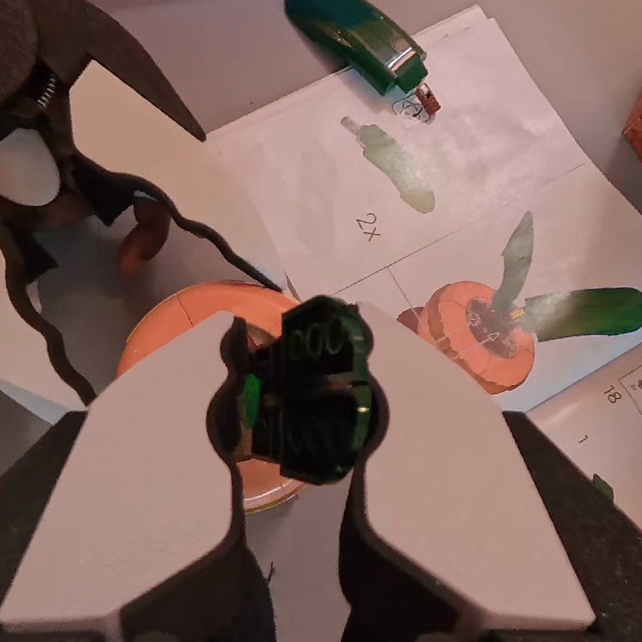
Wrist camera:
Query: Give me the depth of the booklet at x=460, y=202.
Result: About 11 inches.
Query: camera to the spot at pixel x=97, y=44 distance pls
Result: About 7 inches.
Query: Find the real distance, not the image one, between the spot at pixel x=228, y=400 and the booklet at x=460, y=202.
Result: About 9 inches.
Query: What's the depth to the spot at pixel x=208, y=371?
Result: About 4 inches.
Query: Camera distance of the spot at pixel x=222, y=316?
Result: About 5 inches.
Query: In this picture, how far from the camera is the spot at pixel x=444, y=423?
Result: About 4 inches.
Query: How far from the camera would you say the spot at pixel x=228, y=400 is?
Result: About 4 inches.
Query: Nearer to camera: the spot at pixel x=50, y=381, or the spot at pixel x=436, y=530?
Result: The spot at pixel x=436, y=530.
